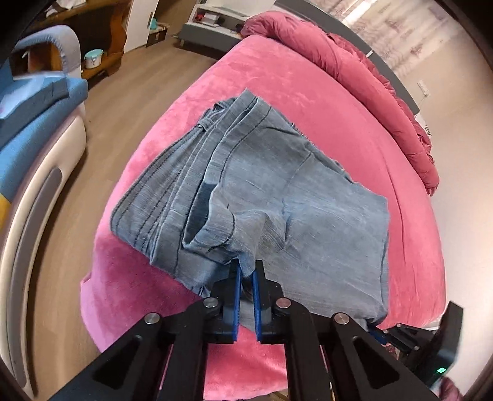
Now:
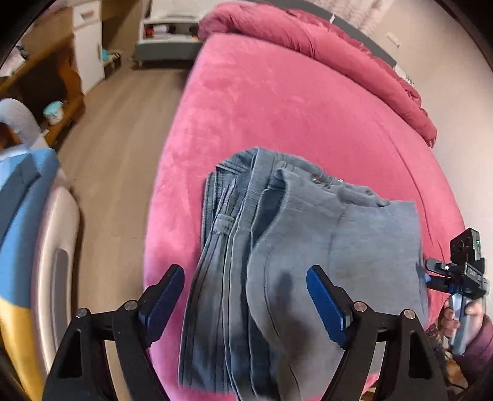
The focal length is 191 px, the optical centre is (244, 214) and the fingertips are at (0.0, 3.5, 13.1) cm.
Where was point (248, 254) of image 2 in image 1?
[216, 146]
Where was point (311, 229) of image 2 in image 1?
[273, 153]
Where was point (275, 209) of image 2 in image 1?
[243, 116]
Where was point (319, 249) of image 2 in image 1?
[278, 175]
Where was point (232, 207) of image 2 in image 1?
[216, 118]
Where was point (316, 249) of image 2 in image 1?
[275, 173]
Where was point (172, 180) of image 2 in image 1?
[178, 109]
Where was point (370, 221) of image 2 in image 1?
[335, 185]
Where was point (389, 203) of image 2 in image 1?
[360, 185]
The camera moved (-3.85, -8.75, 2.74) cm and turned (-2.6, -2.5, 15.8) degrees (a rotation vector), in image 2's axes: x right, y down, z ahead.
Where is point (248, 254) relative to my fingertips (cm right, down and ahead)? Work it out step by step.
Same point in image 1: (216, 146)
Lens distortion: small
With the camera's turn undone = (216, 146) rotated by (2.6, 2.5, -15.8) degrees = (205, 146)
Disparity in y = 146 - 254 = -108 px
Pixels from centre = 146 - 214 = -68 px
Depth = (focal length · move down - pixels from centre · move ahead) / disparity = (191 · (-8.75) - (-68) · 2.74) / (-108) = (-1671.25 - (-186.32)) / (-108) = -1484.93 / (-108) = 13.7 cm
Right of the camera = (x - centre x) · depth / focal length = (248 - 244) · 13.7 / 191 = 0.3 cm
Down from the camera = (y - centre y) · depth / focal length = (254 - 214) · 13.7 / 191 = 2.9 cm
Offset = (right, down, depth) - fingertips = (0.3, 2.9, 13.7) - (0.0, 3.5, 13.1) = (0.3, -0.6, 0.6) cm
Between the fingers? maybe
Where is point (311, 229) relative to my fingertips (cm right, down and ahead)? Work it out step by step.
Same point in image 1: (273, 153)
Lens distortion: small
With the camera's turn undone = (273, 153) rotated by (2.6, 2.5, -15.8) degrees = (263, 136)
Disparity in y = 136 - 229 = -93 px
Pixels from centre = 136 - 214 = -78 px
Depth = (focal length · move down - pixels from centre · move ahead) / disparity = (191 · (-8.75) - (-78) · 2.74) / (-93) = (-1671.25 - (-213.72)) / (-93) = -1457.53 / (-93) = 15.7 cm
Right of the camera ≈ 5.8 cm
Down from the camera ≈ 1.3 cm
Offset = (right, down, depth) - fingertips = (5.8, 1.3, 15.7) - (0.0, 3.5, 13.1) = (5.8, -2.2, 2.6) cm
Between the fingers? no
